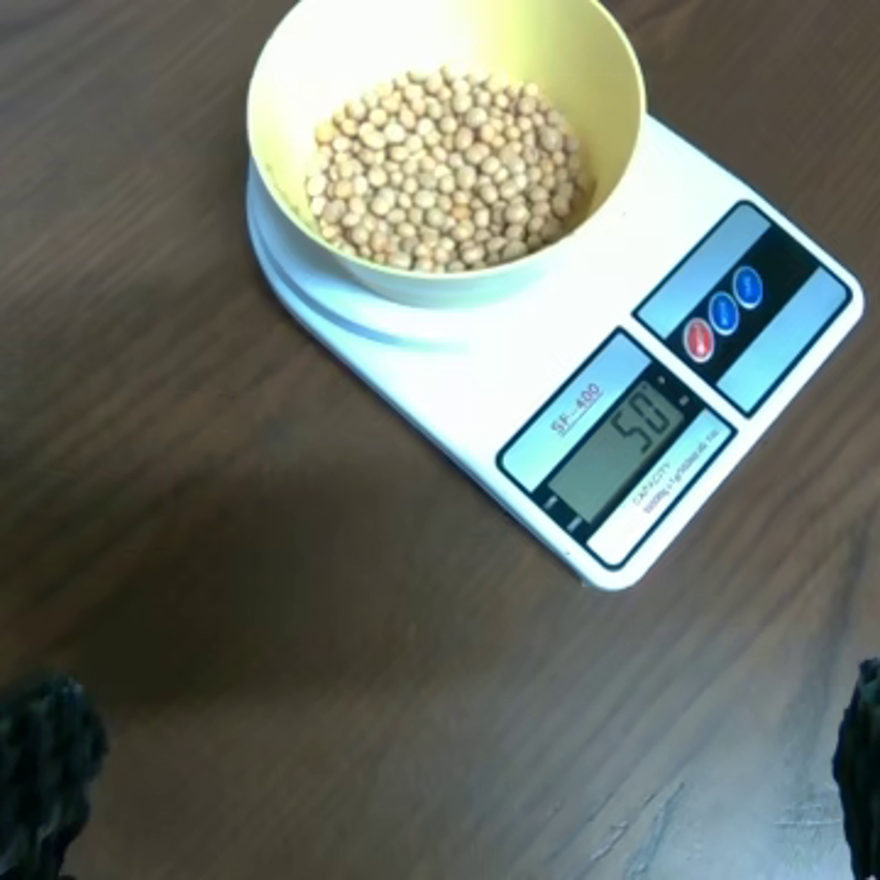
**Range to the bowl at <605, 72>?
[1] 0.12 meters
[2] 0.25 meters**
[2] 0.25 meters

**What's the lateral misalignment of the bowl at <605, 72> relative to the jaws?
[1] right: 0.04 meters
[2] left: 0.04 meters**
[1] right: 0.04 meters

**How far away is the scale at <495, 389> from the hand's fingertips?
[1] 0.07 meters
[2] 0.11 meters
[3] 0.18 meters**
[3] 0.18 meters

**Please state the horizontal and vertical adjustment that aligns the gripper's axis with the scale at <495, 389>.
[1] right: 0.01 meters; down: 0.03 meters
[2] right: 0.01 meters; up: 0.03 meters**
[1] right: 0.01 meters; down: 0.03 meters

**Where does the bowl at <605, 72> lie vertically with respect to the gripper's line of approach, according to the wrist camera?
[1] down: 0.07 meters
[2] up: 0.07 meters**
[2] up: 0.07 meters

